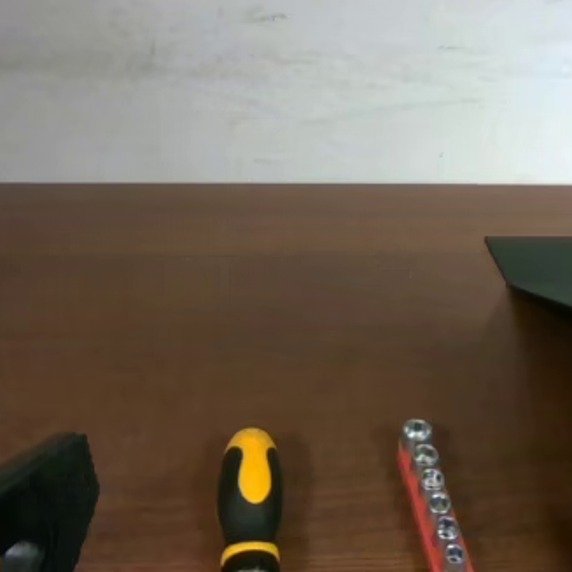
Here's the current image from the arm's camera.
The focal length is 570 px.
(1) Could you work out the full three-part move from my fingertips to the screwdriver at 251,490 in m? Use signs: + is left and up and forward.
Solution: [+0.05, -0.13, +0.11]
